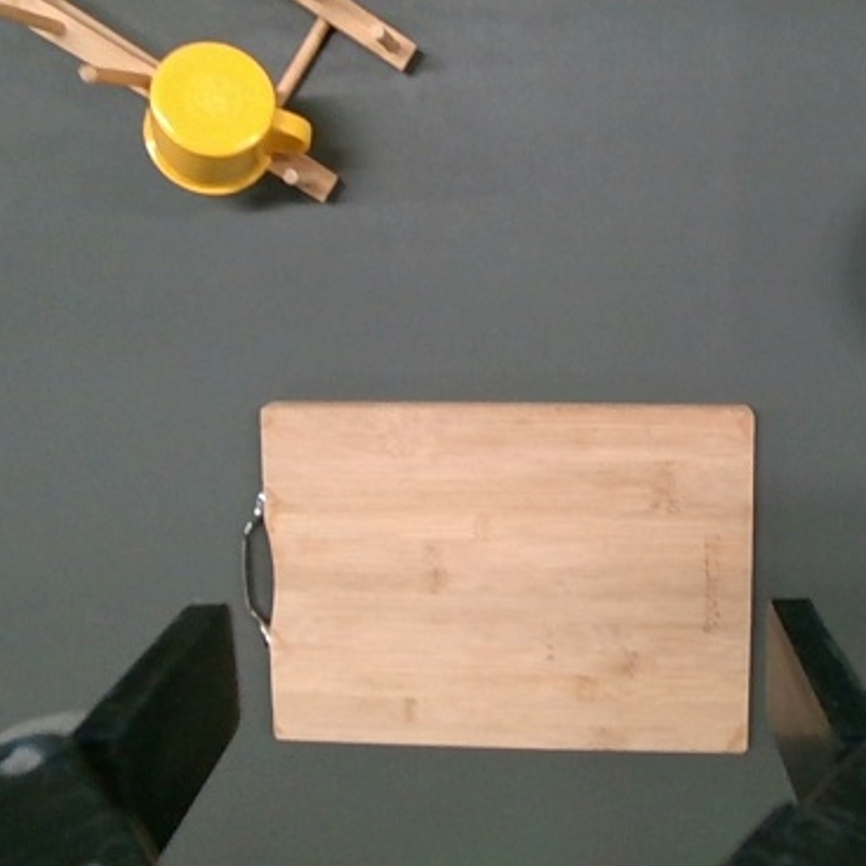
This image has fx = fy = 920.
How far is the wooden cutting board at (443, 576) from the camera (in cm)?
63.1
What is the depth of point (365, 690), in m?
0.635
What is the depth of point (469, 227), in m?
0.614
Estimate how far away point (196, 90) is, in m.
0.505
